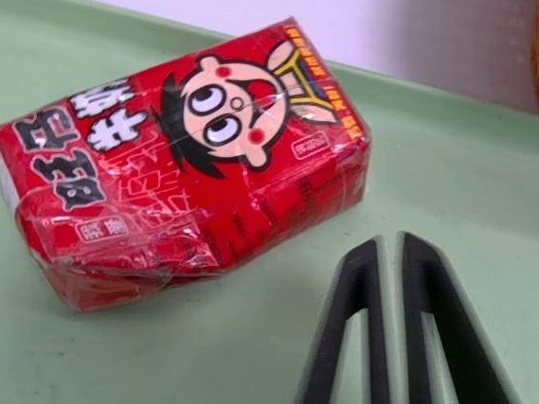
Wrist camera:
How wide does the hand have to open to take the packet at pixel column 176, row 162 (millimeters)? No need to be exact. 57 mm.
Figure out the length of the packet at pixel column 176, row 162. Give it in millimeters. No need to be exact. 88 mm.
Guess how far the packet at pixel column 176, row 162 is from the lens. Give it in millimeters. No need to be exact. 157 mm.
